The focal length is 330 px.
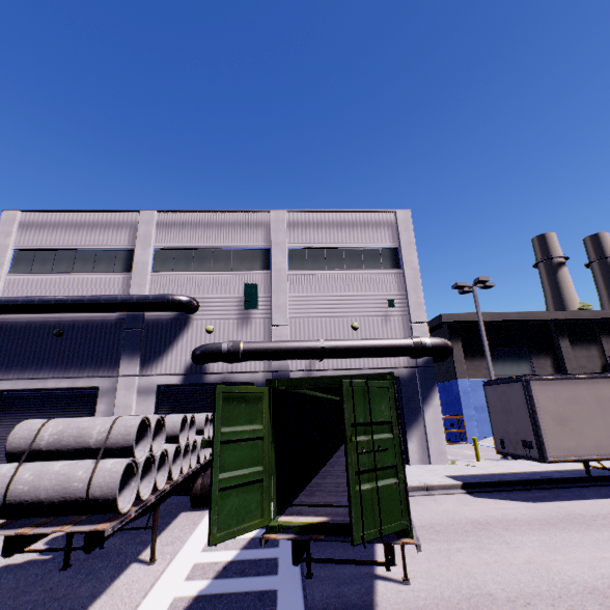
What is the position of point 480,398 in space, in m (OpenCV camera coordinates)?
(15.07, 8.02, 28.61)

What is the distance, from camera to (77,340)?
58.8 ft

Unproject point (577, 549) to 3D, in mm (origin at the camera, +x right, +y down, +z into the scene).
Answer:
(6047, 5418, 7449)

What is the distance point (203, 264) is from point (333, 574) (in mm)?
16703

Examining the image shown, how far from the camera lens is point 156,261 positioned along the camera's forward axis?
775 inches

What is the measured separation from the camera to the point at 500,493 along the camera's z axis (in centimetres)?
1224

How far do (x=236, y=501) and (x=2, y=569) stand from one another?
7.33 metres

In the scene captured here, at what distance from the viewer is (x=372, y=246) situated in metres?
20.7

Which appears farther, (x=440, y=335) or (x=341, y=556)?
(x=440, y=335)

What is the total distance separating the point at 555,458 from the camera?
11.1 m

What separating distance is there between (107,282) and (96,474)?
16.0m

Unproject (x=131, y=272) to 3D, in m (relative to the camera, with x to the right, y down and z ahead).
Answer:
(-10.14, -1.92, 19.27)

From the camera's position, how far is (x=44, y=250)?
63.8 feet

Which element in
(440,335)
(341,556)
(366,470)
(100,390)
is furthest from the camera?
(440,335)

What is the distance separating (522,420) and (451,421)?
2042 cm

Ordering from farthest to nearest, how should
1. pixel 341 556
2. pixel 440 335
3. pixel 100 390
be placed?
pixel 440 335 > pixel 100 390 > pixel 341 556

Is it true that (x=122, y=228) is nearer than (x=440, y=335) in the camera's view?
Yes

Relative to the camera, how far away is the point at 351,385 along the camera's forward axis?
4.48m

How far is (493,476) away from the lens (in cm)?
1377

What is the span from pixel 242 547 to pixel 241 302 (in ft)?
41.8

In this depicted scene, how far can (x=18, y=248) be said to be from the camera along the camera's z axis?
1929cm

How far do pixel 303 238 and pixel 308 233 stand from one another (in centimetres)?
44

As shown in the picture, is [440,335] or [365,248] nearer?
[365,248]
